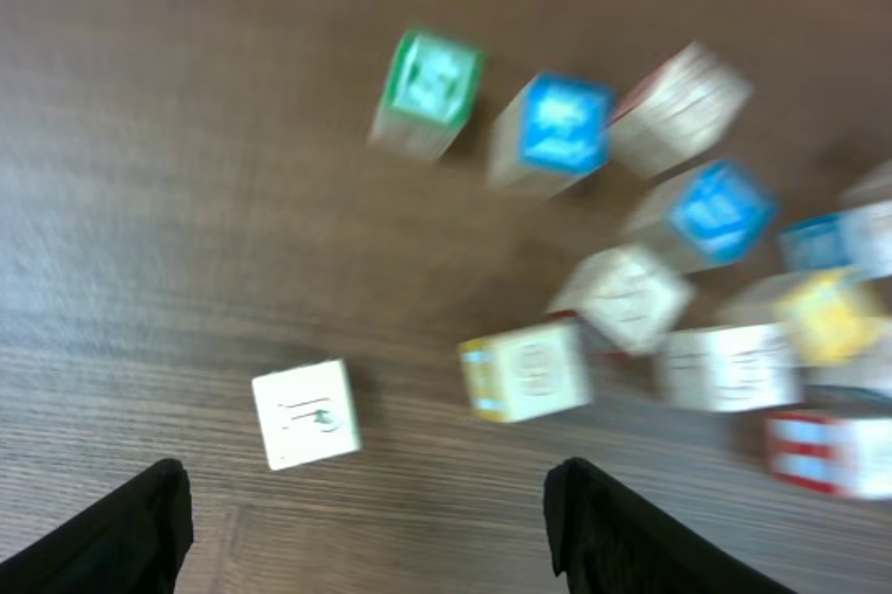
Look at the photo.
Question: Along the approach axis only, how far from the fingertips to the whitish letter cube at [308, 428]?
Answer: 6.5 cm

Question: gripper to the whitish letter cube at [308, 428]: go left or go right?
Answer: Left

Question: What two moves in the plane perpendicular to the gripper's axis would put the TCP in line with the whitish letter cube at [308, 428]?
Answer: Left 2.2 cm; down 4.0 cm

